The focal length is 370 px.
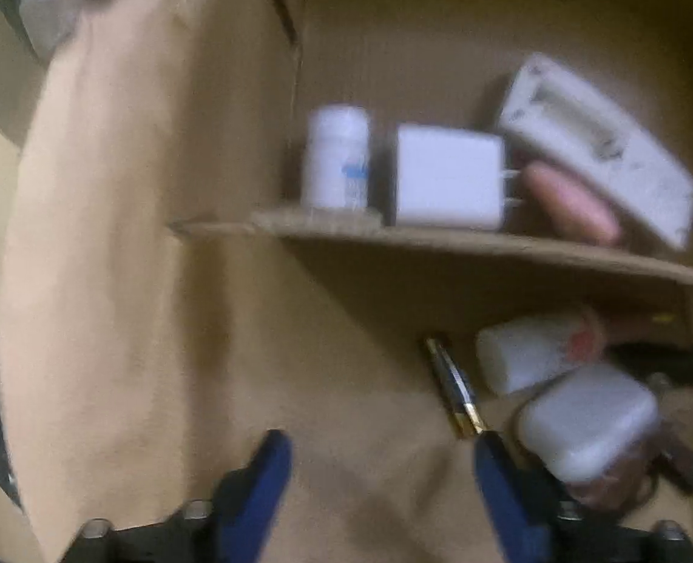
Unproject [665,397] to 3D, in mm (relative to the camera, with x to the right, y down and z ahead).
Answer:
(157, 51, 128)

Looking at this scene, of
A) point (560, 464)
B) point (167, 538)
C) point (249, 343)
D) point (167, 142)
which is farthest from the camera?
point (167, 142)

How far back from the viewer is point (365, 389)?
0.13 meters

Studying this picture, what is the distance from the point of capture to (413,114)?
0.15 meters

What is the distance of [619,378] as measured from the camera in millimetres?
116

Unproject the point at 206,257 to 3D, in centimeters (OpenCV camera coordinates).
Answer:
(-5.8, -1.1, 14.7)

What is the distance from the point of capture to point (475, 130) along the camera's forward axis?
5.98 inches

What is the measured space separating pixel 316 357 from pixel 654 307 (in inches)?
6.59

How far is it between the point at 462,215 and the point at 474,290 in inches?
1.22

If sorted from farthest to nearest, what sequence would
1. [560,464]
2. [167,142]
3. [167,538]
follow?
[167,142], [560,464], [167,538]

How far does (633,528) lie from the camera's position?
0.348 feet

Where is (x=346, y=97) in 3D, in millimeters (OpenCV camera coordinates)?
(-2, -83, 154)

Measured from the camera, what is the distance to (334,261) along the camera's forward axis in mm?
146

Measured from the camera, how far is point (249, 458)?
0.401ft

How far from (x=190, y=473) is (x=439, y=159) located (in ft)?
0.50

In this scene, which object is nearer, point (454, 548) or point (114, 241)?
point (454, 548)

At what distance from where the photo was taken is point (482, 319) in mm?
139

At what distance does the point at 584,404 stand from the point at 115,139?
0.26m

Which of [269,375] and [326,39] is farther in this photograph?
[326,39]

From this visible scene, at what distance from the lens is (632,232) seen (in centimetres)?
14.8

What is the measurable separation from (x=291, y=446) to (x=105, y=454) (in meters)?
0.09

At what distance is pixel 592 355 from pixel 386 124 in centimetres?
12.8

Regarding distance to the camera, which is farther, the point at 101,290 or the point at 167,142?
the point at 167,142
